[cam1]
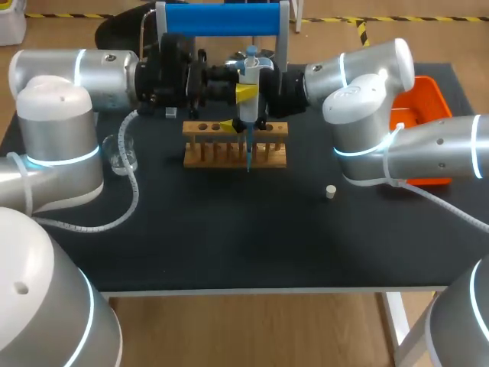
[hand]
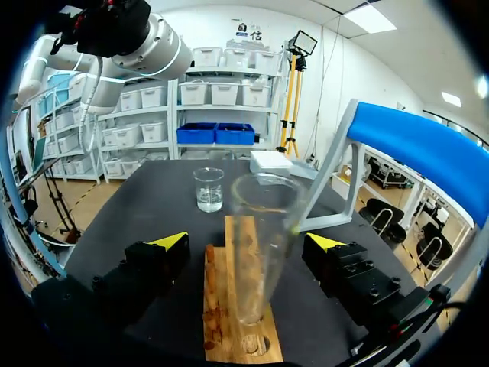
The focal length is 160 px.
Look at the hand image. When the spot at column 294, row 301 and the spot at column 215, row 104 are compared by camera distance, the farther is the spot at column 215, row 104.
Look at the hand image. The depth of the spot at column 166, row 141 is 1.66 metres.
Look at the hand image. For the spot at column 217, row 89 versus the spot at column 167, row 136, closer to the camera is the spot at column 217, row 89.
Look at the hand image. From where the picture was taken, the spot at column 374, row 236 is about 0.28 metres away.
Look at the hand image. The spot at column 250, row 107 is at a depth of 1.56 metres.
